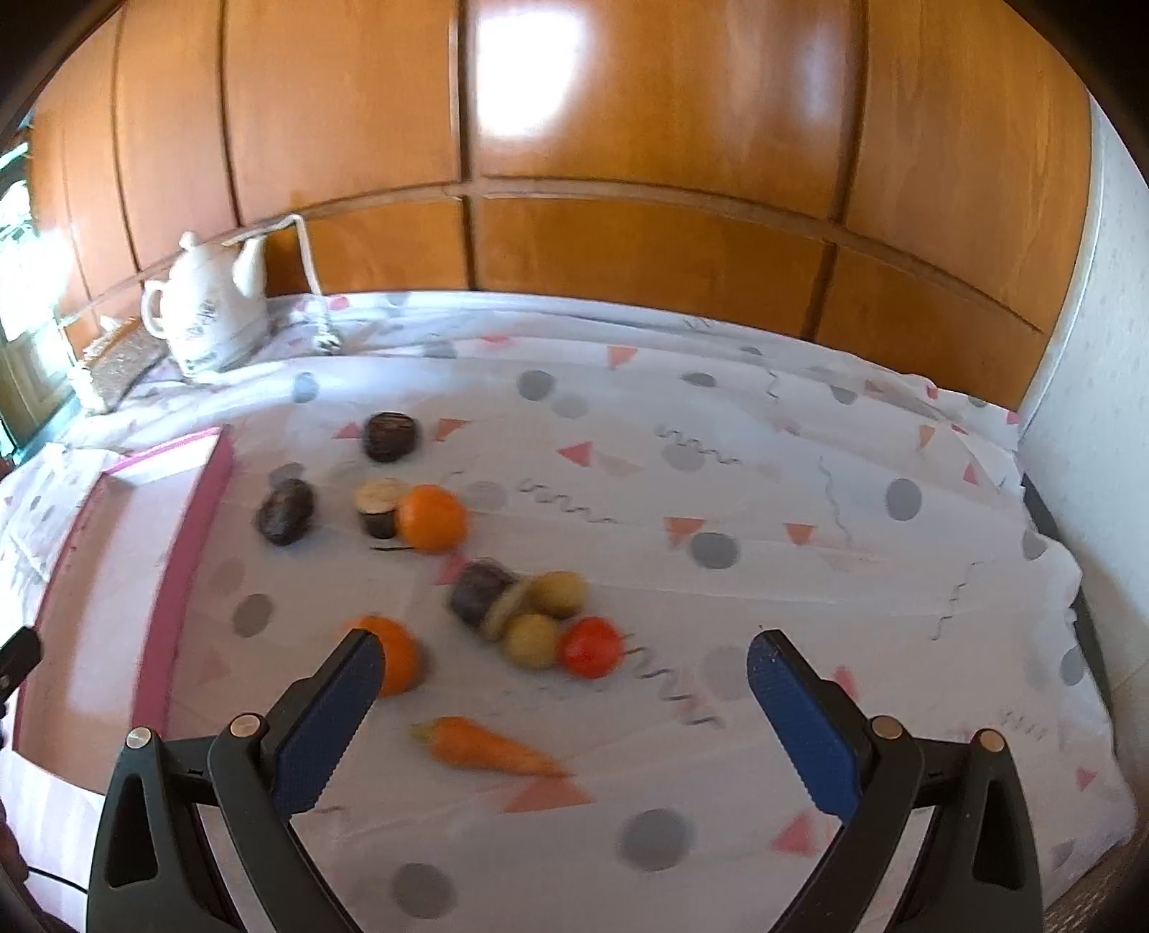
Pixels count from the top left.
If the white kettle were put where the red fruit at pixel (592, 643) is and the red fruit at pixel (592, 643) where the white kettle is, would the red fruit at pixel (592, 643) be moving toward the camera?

no

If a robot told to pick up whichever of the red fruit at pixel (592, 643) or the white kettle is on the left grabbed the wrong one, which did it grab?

the red fruit

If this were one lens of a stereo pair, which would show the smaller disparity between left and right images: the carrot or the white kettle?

the white kettle

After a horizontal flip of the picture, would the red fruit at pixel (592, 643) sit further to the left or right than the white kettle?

left

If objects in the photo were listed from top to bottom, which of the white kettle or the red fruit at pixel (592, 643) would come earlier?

the white kettle

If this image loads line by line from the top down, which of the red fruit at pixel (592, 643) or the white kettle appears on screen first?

the white kettle

